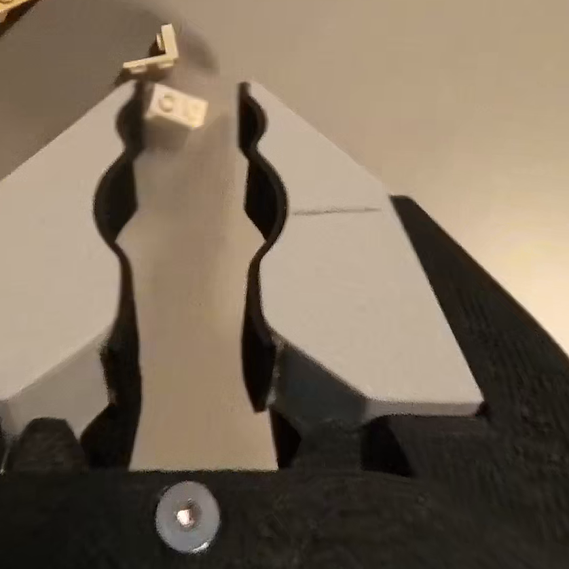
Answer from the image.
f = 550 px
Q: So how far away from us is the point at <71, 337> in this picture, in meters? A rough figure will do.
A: 0.07 m
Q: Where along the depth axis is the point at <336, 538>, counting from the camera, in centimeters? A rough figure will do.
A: 6 cm
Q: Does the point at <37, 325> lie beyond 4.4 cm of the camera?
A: Yes
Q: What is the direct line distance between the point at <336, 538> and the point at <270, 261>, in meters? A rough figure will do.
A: 0.04 m
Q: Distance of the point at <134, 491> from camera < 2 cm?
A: No
